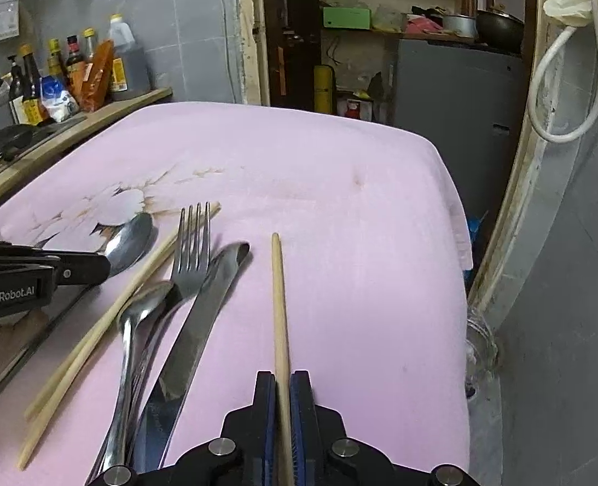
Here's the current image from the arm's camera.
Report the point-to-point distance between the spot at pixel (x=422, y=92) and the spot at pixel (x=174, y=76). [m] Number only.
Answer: 0.761
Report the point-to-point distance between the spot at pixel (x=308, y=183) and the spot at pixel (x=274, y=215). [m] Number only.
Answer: 0.052
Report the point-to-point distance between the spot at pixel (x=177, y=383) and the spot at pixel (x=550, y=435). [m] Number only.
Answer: 0.811
